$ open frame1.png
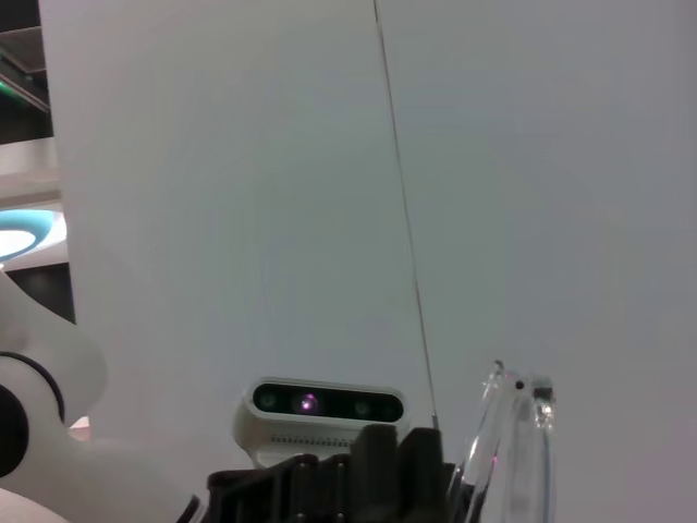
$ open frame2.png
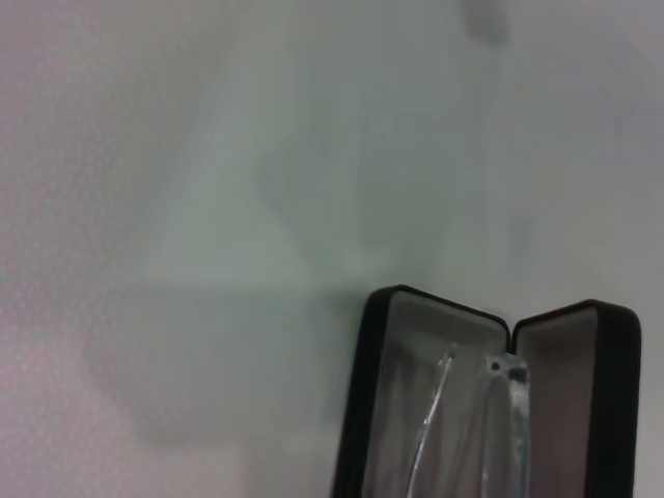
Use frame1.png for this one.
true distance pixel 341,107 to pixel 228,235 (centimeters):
20.1
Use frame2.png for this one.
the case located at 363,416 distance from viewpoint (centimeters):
22.7
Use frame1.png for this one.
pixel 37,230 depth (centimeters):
303.5
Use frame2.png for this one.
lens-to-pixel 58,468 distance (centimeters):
17.1
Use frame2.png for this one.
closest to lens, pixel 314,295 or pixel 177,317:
pixel 177,317
